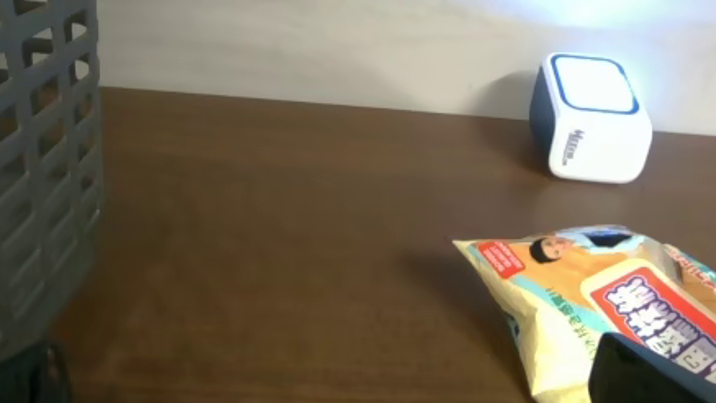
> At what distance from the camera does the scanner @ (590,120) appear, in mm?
486 mm.
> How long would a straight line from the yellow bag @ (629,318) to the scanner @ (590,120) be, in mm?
242 mm.
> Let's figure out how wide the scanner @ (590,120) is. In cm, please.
11.5 cm.
